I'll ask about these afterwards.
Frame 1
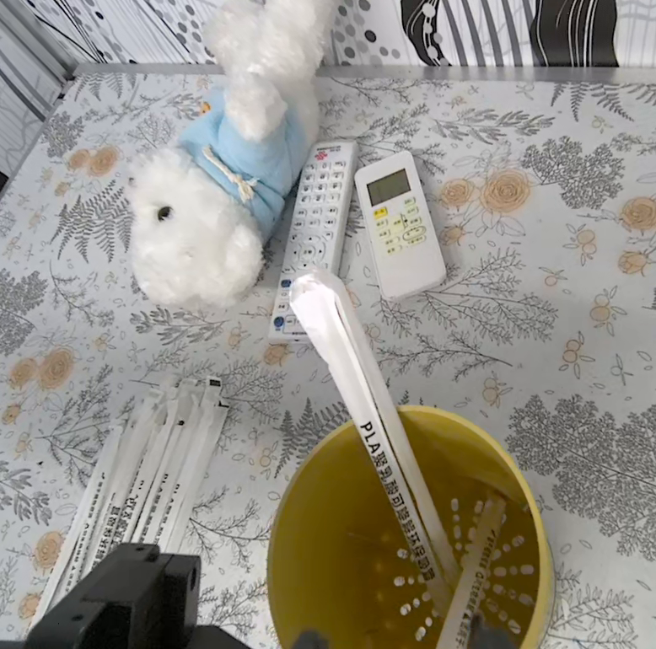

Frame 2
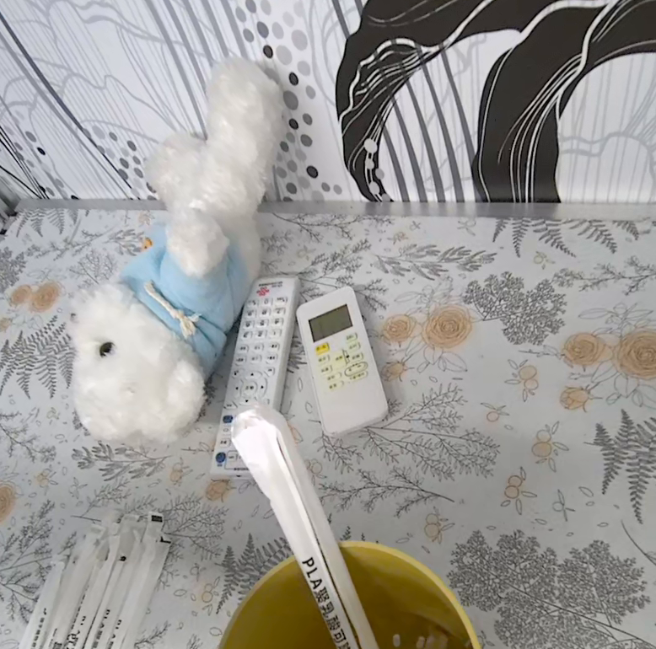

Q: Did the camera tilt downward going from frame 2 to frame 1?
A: Yes.
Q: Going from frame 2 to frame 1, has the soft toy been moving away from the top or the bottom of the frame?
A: The bottom.
